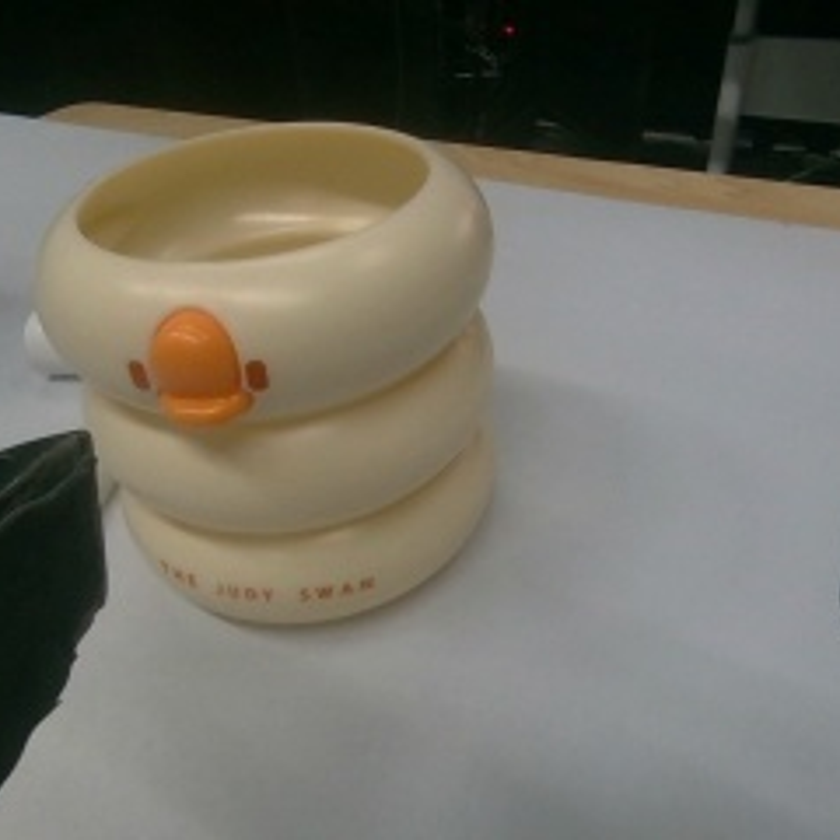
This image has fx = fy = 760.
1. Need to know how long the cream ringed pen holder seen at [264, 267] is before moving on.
0.13 metres
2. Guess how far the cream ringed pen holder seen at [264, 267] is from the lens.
0.14 metres
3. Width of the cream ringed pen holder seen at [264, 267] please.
0.09 metres
